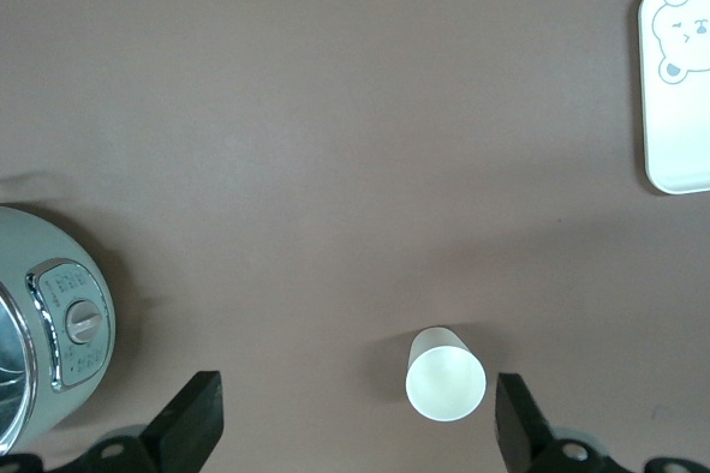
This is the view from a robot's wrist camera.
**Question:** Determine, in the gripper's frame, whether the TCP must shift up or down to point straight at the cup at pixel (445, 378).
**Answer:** down

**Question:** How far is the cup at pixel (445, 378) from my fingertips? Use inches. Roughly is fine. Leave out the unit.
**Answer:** 12

